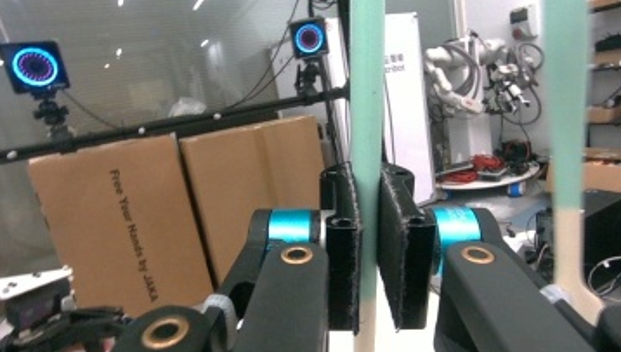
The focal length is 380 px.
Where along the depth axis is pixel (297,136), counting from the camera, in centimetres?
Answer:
216.0 cm.
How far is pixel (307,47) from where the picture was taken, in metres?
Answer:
1.341 m.
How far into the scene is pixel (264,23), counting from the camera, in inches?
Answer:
111.7 in.
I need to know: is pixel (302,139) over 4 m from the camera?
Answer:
No.
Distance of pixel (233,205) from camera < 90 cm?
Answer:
No.
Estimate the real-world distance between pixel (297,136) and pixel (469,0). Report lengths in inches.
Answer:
93.0 in.
